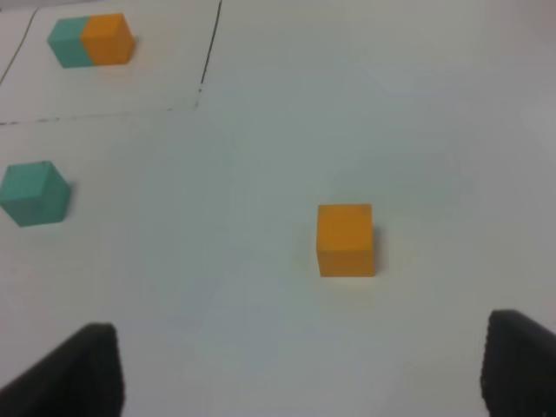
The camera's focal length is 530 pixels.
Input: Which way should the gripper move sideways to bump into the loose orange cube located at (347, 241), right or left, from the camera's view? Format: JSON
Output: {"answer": "right"}
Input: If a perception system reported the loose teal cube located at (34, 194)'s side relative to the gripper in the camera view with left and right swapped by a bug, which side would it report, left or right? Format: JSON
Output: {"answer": "right"}
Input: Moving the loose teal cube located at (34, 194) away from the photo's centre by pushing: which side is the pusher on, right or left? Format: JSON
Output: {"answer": "right"}
